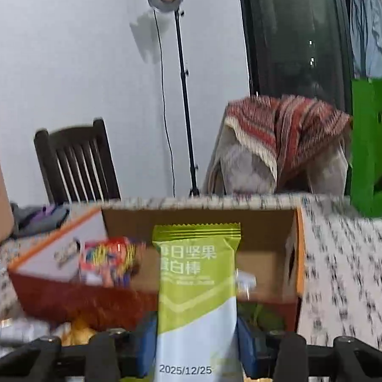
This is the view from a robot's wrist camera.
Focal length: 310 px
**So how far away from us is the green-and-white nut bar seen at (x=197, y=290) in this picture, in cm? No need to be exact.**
14 centimeters.

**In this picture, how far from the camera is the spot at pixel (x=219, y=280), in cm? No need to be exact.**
15 centimeters.

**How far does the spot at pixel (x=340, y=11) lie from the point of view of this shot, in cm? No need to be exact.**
165 centimeters.

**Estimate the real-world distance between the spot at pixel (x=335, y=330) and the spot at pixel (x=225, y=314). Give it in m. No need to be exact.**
0.21 meters.

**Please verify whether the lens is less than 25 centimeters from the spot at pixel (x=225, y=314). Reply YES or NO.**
YES.

